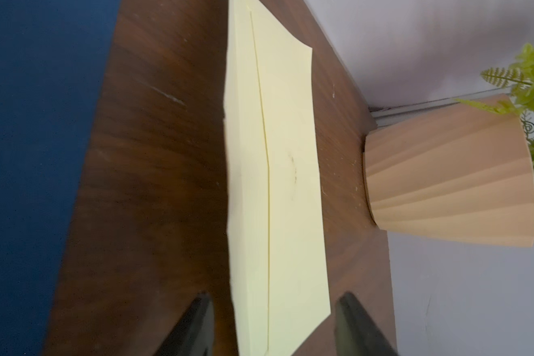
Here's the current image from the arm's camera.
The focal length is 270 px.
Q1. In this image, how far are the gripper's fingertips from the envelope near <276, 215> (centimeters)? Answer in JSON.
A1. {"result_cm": 7.7}

